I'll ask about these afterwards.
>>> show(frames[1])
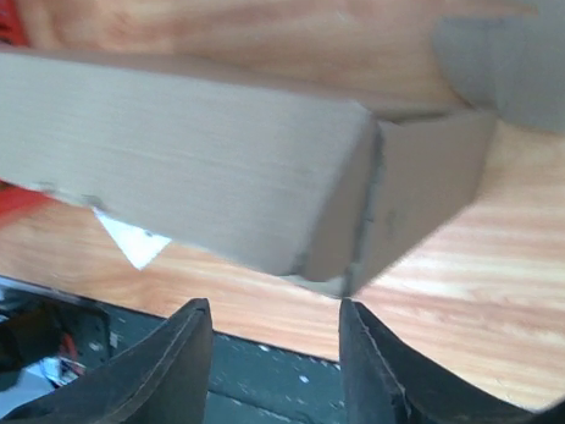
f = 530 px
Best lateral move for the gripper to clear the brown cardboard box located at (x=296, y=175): left.
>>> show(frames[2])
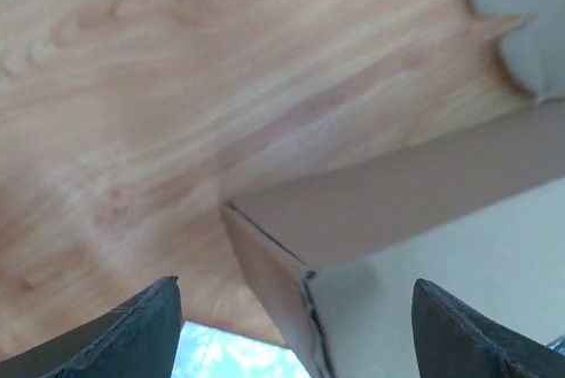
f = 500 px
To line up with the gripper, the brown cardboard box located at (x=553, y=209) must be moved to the left in this image.
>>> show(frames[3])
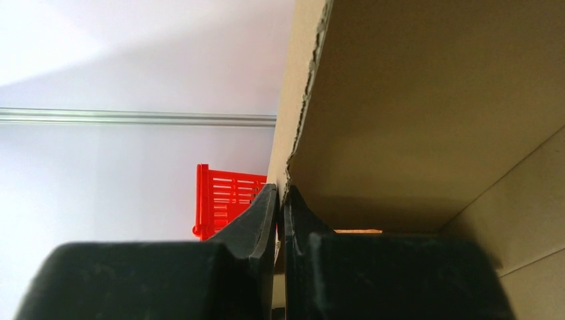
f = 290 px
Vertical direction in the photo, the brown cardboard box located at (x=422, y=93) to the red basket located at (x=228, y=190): down.
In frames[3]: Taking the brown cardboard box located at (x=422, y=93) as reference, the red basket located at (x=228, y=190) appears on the left side in the photo.
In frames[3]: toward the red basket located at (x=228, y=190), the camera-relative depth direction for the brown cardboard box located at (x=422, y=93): farther
